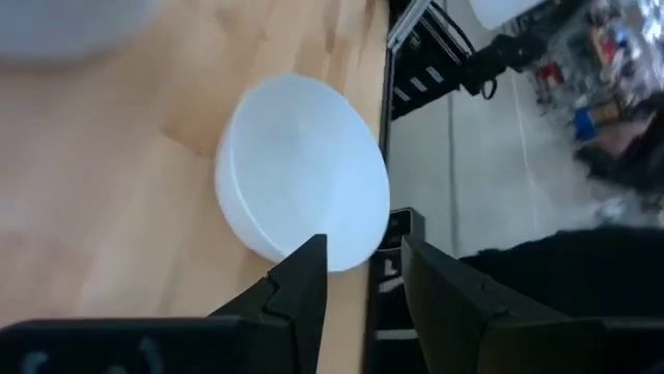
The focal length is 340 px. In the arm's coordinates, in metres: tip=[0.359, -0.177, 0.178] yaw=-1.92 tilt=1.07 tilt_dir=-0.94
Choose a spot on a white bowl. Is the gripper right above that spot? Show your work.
White bowl: pixel (301, 178)
Going straight down, the gripper lands at: (165, 302)
Offset right in the picture ≈ 0.094 m
Offset up in the picture ≈ 0.122 m
Picture right, in the arm's axes = (cos(yaw), sin(yaw)) = (cos(-1.92), sin(-1.92)) = (-0.342, -0.940)
Picture up, in the arm's axes = (-sin(yaw), cos(yaw)) = (0.940, -0.342)
Move = offset right * picture right + offset up * picture up = 0.094 * (-0.342, -0.940) + 0.122 * (0.940, -0.342) = (0.083, -0.130) m
Goal = tip + move = (0.359, -0.177) + (0.083, -0.130) = (0.442, -0.307) m
Length of the move = sqrt(0.083^2 + (-0.130)^2) = 0.154 m
Lined up (within 0.02 m)? 0.154 >= 0.02, so no
